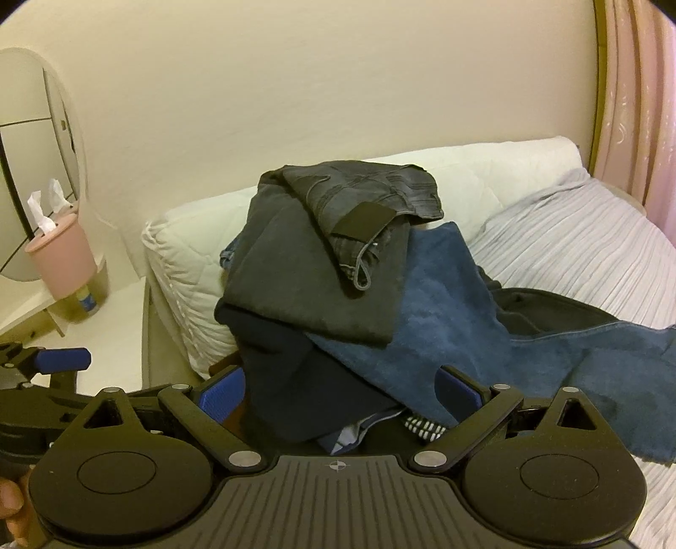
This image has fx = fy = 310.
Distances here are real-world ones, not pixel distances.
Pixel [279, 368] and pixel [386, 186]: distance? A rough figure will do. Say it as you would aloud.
twenty-nine centimetres
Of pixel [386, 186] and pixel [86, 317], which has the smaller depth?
pixel [386, 186]
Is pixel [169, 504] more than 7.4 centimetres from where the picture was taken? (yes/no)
no
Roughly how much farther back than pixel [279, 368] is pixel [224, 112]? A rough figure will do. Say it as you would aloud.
nineteen centimetres
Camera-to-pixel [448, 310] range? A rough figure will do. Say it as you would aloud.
forty centimetres
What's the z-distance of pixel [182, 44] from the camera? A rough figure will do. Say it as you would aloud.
forty-two centimetres
